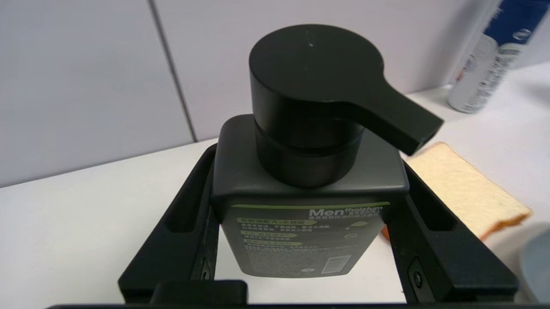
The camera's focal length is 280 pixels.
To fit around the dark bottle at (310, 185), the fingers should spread 67mm.
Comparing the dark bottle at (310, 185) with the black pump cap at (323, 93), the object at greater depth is the dark bottle.
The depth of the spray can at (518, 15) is 301mm.
